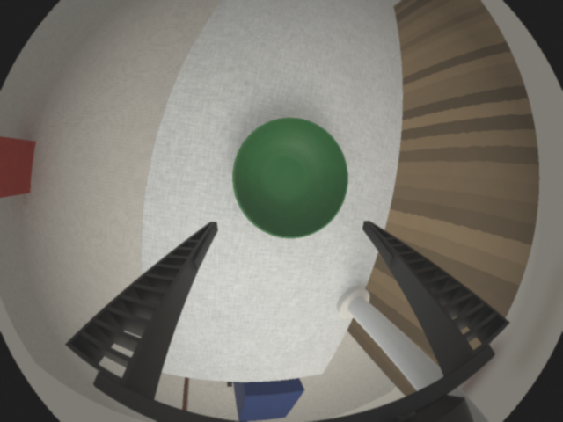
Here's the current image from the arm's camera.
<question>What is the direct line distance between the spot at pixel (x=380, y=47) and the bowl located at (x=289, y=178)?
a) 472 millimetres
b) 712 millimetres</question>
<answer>a) 472 millimetres</answer>
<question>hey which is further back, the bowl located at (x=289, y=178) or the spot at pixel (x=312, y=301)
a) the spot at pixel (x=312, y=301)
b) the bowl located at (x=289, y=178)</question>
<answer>a) the spot at pixel (x=312, y=301)</answer>
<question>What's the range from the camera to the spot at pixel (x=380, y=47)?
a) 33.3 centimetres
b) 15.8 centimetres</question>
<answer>a) 33.3 centimetres</answer>
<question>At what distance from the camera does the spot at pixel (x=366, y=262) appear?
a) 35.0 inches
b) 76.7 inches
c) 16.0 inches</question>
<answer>c) 16.0 inches</answer>
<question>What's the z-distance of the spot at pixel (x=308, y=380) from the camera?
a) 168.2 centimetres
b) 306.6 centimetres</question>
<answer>a) 168.2 centimetres</answer>
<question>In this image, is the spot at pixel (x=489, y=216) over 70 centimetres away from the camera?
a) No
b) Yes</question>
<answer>a) No</answer>
